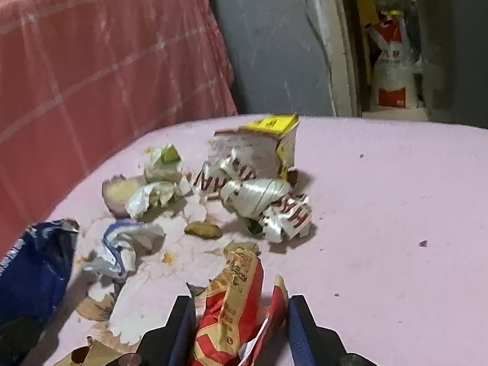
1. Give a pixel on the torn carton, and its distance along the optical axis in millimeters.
(x=264, y=139), 183 millimeters
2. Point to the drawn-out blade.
Drawn-out blade not found
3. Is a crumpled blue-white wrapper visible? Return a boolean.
True
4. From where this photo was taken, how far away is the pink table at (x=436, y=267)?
124 millimeters
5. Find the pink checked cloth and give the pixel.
(x=17, y=104)
